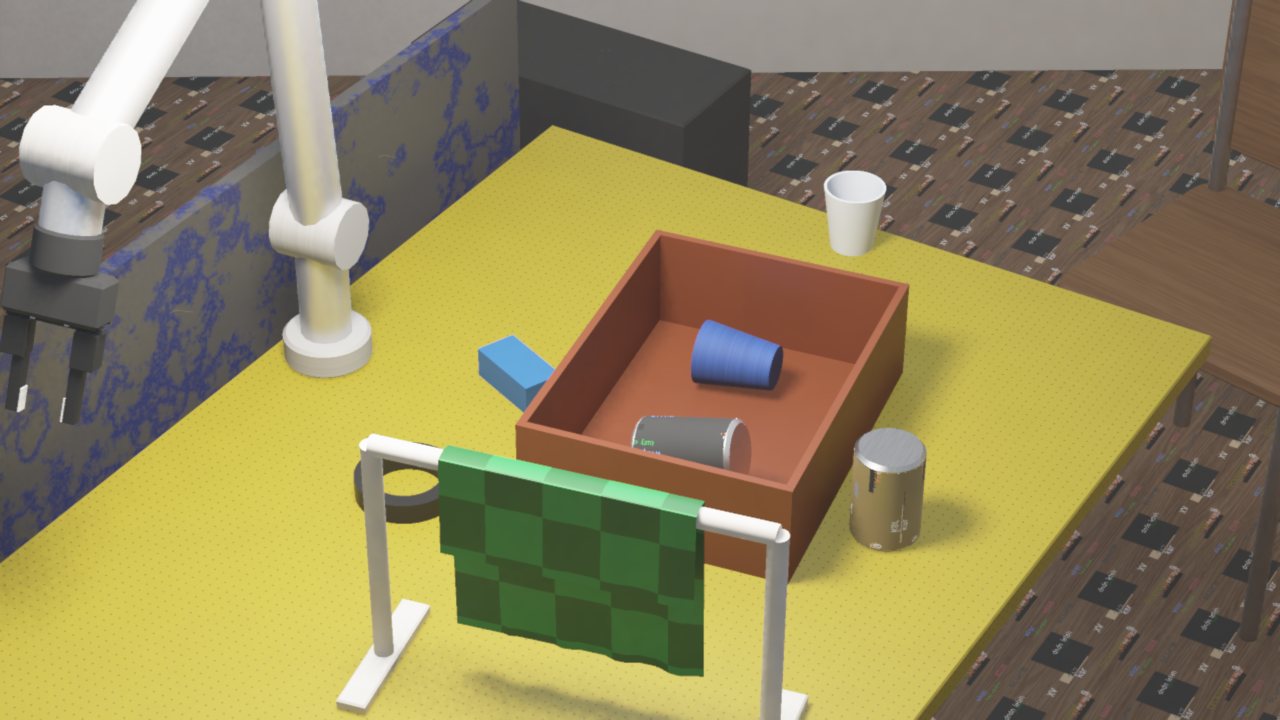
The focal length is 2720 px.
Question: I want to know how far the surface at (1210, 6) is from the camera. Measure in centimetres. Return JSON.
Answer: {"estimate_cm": 543}

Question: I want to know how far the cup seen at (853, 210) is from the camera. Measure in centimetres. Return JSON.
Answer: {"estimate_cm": 322}

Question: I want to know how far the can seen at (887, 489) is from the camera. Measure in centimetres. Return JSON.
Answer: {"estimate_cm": 276}

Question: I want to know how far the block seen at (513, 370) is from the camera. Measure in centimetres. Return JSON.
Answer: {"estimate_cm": 301}

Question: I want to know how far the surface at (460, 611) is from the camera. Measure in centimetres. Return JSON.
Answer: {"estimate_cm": 262}

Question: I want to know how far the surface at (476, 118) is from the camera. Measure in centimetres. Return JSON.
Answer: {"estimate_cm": 347}

